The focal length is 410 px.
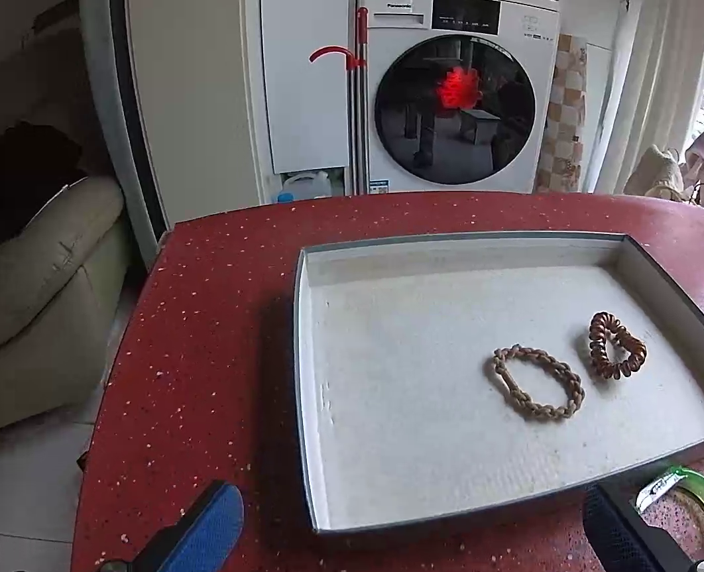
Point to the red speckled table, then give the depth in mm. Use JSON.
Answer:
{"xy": [195, 364], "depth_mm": 270}

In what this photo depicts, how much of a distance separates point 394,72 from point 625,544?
120.0cm

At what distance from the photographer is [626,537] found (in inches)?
2.48

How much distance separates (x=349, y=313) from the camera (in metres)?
0.291

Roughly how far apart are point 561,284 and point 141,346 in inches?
13.40

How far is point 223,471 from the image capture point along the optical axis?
0.659 ft

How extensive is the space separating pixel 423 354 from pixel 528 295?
0.106 m

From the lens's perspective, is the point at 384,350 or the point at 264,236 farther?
the point at 264,236

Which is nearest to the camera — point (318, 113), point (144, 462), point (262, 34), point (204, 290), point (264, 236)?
point (144, 462)

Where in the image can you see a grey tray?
(309, 390)

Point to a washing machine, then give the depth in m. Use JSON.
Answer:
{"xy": [454, 91], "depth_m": 1.096}

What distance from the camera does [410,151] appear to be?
120.6 centimetres

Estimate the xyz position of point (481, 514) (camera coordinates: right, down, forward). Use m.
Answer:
(0.052, 0.092, 0.141)

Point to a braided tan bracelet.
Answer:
(535, 382)

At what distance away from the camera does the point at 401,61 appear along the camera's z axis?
103.5 centimetres

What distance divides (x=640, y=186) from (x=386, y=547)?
1.023m

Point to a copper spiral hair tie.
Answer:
[616, 346]

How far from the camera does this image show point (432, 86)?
3.562 ft

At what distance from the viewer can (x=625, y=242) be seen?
1.030ft

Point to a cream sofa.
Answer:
(10, 283)

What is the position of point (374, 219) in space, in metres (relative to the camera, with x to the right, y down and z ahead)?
(0.021, -0.068, 0.413)

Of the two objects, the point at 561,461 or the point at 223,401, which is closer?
the point at 561,461

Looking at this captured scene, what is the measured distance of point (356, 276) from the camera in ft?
1.042
